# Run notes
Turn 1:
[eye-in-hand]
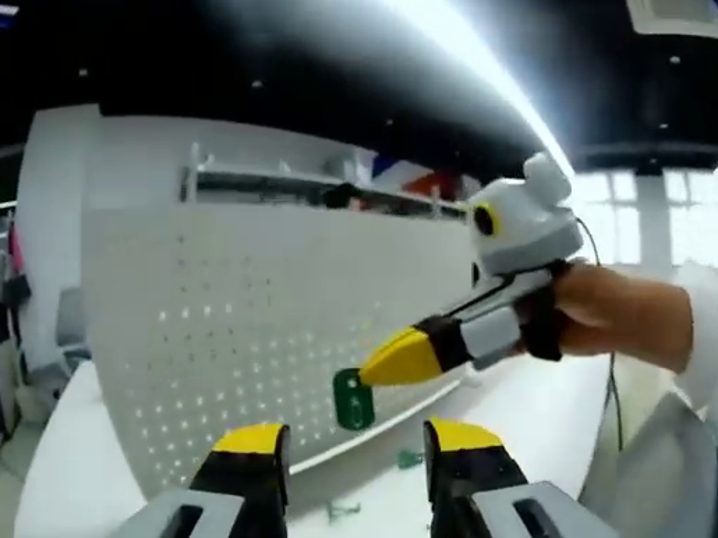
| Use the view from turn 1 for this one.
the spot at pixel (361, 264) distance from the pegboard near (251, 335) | 0.2 meters. |
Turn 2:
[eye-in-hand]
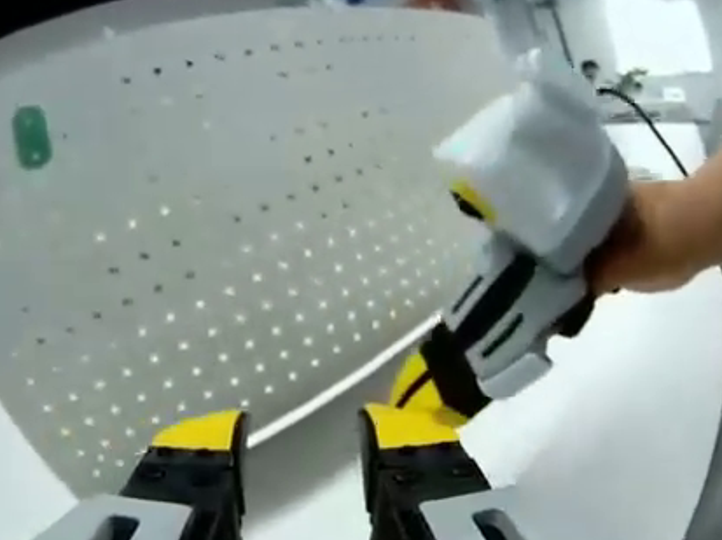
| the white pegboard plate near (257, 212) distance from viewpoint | 0.3 meters. |
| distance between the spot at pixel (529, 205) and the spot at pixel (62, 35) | 3.1 meters. |
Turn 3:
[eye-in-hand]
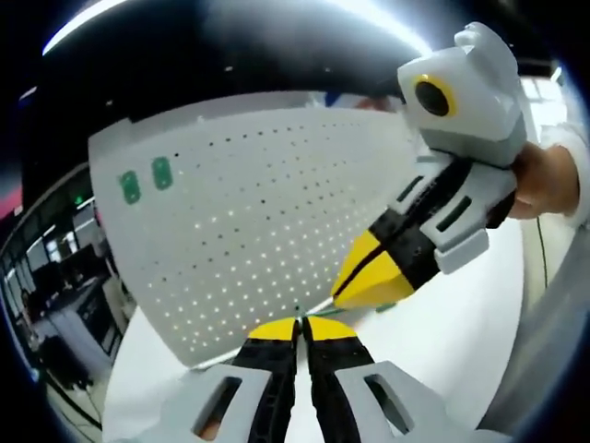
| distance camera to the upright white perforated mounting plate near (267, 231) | 0.3 meters. |
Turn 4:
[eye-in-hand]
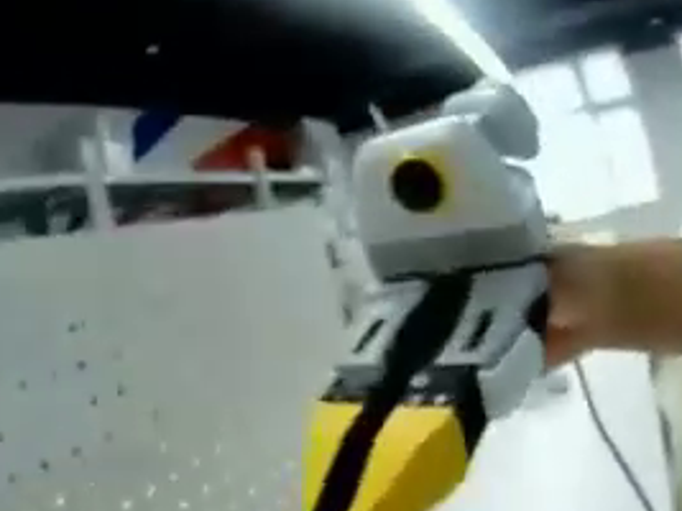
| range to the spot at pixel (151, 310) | 0.4 meters. |
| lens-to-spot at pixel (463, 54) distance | 4.9 meters. |
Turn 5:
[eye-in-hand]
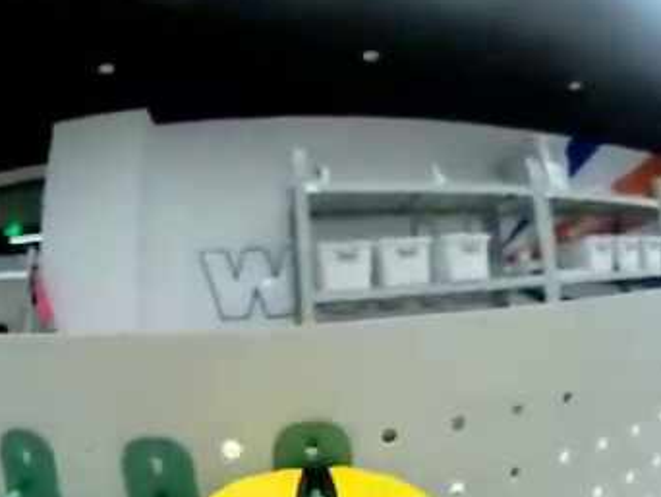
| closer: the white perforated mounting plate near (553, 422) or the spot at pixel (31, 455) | The spot at pixel (31, 455). |
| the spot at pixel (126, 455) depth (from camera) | 0.1 meters. |
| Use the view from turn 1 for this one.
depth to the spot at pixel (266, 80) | 2.1 meters. |
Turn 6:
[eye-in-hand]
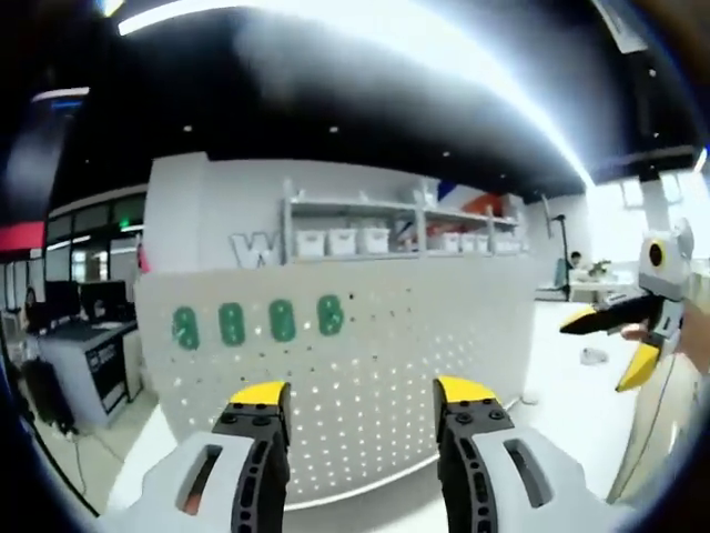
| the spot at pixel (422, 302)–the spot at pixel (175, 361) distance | 0.3 meters. |
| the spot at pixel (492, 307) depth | 0.4 meters. |
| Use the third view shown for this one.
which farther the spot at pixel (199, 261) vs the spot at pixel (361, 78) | The spot at pixel (361, 78). |
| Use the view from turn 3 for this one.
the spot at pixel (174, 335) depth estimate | 0.2 meters. |
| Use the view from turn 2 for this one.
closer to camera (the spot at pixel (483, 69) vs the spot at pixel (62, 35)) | The spot at pixel (483, 69). |
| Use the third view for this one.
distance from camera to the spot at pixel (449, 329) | 0.2 meters. |
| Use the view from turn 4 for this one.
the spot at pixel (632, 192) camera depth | 4.5 meters. |
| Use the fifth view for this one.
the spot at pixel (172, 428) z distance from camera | 0.1 meters. |
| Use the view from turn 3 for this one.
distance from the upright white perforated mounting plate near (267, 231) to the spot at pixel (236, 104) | 3.0 meters. |
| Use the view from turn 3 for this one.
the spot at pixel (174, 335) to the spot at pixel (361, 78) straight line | 4.2 meters. |
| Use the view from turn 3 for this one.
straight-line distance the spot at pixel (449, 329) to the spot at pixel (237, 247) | 0.3 meters. |
